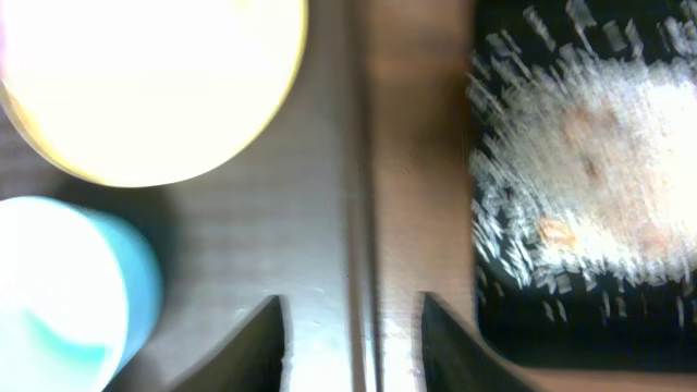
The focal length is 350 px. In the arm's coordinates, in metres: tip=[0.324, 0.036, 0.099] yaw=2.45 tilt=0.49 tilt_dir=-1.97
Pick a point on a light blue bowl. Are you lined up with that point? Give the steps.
Light blue bowl: at (81, 279)
Where the gripper would land: (374, 263)
Offset right in the image ≈ -0.193 m
Offset up in the image ≈ -0.017 m
Image right, in the arm's axes = (cos(yaw), sin(yaw)) = (cos(2.45), sin(2.45)) = (-0.770, 0.638)
Image up, in the arm's axes = (-sin(yaw), cos(yaw)) = (-0.638, -0.770)
Move = offset right × image right + offset up × image up = -0.193 × (-0.770, 0.638) + (-0.017) × (-0.638, -0.770) = (0.159, -0.110) m
Target = tip + move = (0.324, 0.036) + (0.159, -0.110) = (0.483, -0.074) m
Distance to move = √(0.159² + (-0.110)²) = 0.193 m
Lined up (within 0.02 m)? 0.193 ≥ 0.02, so no
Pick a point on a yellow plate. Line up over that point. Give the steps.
Yellow plate: at (148, 81)
Where the gripper would land: (374, 263)
Offset right in the image ≈ -0.141 m
Offset up in the image ≈ 0.111 m
Image right, in the arm's axes = (cos(yaw), sin(yaw)) = (cos(2.45), sin(2.45)) = (-0.770, 0.638)
Image up, in the arm's axes = (-sin(yaw), cos(yaw)) = (-0.638, -0.770)
Move = offset right × image right + offset up × image up = -0.141 × (-0.770, 0.638) + 0.111 × (-0.638, -0.770) = (0.038, -0.175) m
Target = tip + move = (0.324, 0.036) + (0.038, -0.175) = (0.362, -0.139) m
Distance to move = √(0.038² + (-0.175)²) = 0.179 m
Lined up before moving (within 0.02 m)? 0.179 ≥ 0.02, so no
